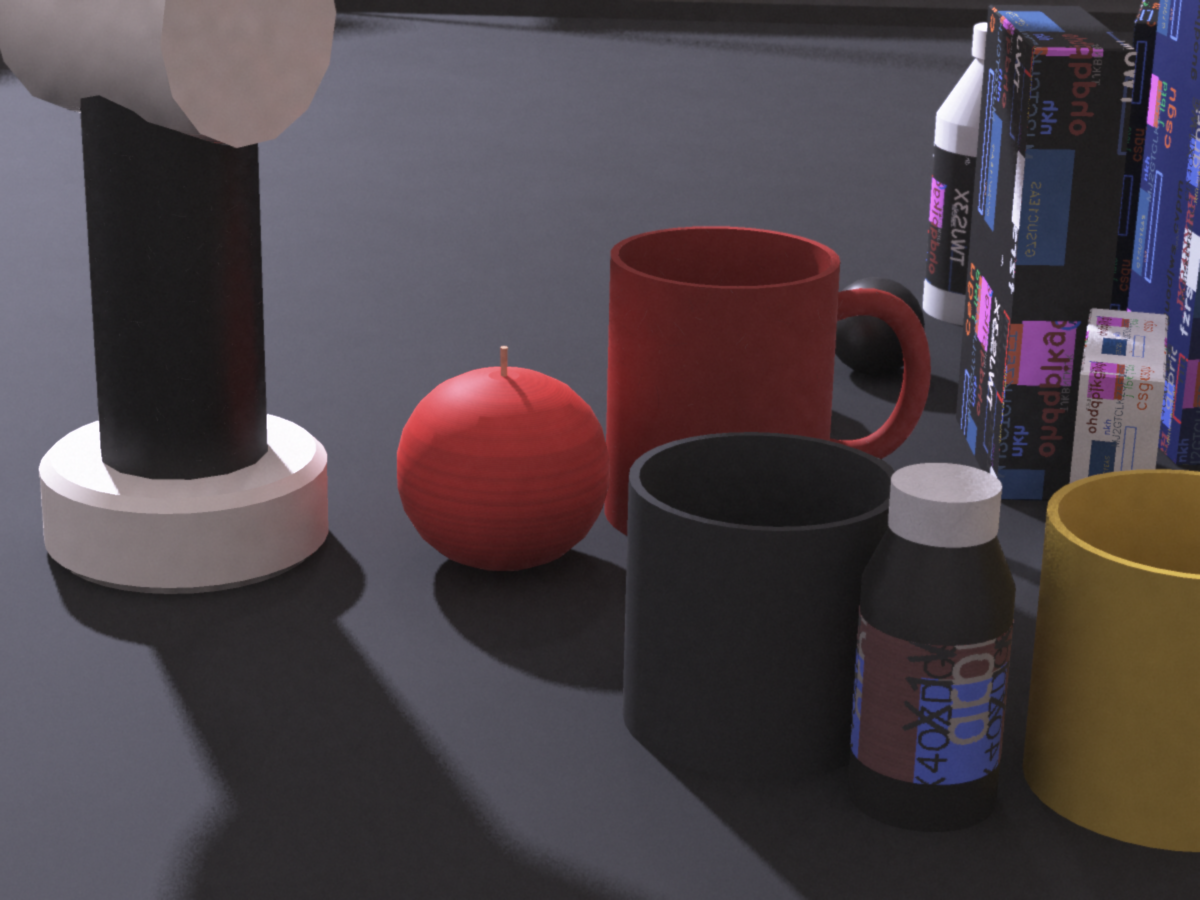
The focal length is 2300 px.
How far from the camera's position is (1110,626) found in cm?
62.3

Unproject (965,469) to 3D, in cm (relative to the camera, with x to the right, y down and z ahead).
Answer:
(10.1, 0.5, 63.7)

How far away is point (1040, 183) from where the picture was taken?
32.90 inches

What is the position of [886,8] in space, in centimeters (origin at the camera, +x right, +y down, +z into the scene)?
(23.0, -35.5, 184.8)

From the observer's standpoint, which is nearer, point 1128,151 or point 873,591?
point 873,591

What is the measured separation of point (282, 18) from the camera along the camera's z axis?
2.445 ft

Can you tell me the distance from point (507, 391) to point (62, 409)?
10.18 inches

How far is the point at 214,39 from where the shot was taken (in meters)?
0.724

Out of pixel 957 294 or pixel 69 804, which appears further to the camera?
pixel 957 294

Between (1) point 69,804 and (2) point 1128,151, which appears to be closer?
(1) point 69,804

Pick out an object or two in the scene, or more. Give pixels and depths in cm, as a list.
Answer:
- box (1040, 235): 84.3 cm
- bottle (933, 654): 62.3 cm

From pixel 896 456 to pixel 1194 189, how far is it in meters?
0.155

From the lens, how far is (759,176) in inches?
53.65

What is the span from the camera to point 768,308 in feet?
2.603

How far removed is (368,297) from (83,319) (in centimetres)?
13.6

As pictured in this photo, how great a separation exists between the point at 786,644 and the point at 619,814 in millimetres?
67

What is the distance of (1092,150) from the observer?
0.832m

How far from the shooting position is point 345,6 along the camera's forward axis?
186.0cm
